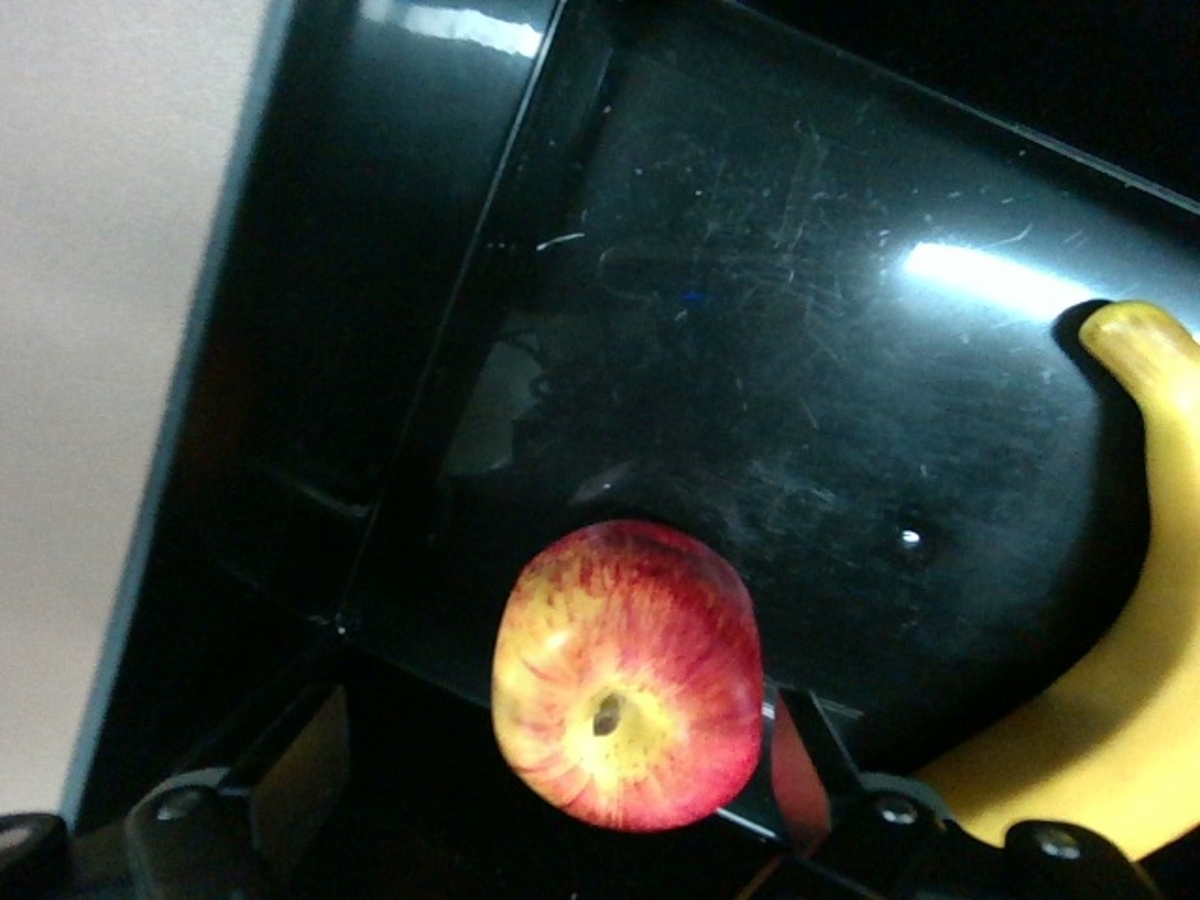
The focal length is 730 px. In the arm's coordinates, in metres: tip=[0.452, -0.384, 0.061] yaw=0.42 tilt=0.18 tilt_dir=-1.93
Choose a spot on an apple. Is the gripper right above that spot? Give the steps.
Apple: at (629, 675)
Where the gripper would land: (560, 732)
Error right in the image: about 0.016 m
Error up in the image: about 0.016 m
Image right, in the arm's axes = (cos(yaw), sin(yaw)) = (cos(0.42), sin(0.42)) = (0.913, 0.408)
Image up, in the arm's axes = (-sin(yaw), cos(yaw)) = (-0.408, 0.913)
Move = error right * image right + error up * image up = 0.016 * (0.913, 0.408) + 0.016 * (-0.408, 0.913) = (0.008, 0.021) m
Goal = tip + move = (0.452, -0.384) + (0.008, 0.021) = (0.460, -0.363) m
Length of the move = sqrt(0.008^2 + 0.021^2) = 0.022 m
Lined up (within 0.02 m)? 0.022 >= 0.02, so no
